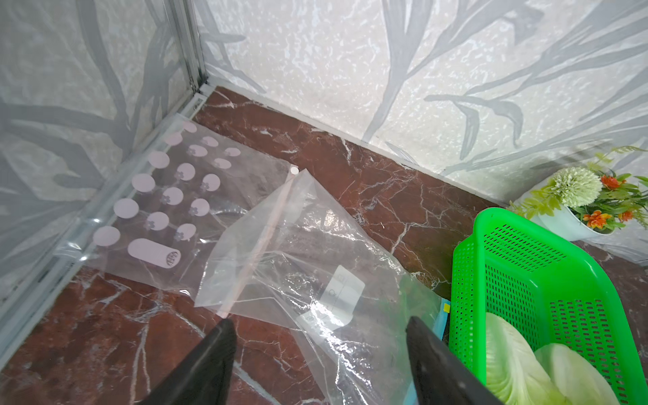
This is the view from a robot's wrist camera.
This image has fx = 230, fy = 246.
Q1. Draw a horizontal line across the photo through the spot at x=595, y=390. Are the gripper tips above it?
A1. yes

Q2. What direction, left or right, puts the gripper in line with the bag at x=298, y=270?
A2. left

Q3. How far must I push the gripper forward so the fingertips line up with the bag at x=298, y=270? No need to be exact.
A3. around 8 in

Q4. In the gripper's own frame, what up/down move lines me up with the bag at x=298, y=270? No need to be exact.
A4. down 6 in

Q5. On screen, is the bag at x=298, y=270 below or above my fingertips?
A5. above

